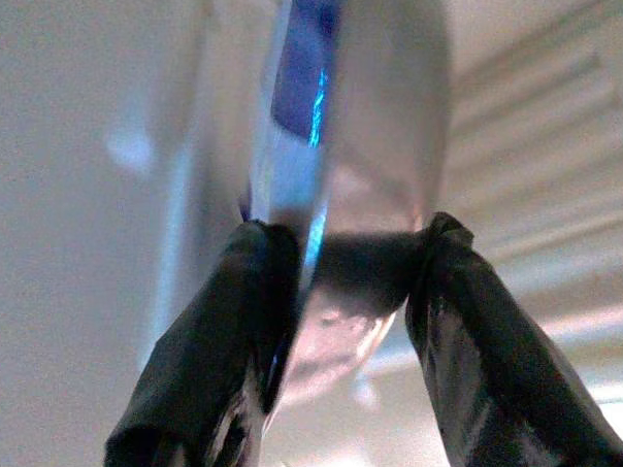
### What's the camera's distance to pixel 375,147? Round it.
About 8 centimeters

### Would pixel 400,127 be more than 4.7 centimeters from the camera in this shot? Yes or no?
Yes

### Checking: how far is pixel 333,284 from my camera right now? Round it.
About 7 centimeters

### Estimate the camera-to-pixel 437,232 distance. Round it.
About 8 centimeters

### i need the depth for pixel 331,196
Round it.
About 7 centimeters

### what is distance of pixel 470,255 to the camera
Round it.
About 7 centimeters

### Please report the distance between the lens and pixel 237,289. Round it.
About 7 centimeters

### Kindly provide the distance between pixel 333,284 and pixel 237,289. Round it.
About 2 centimeters

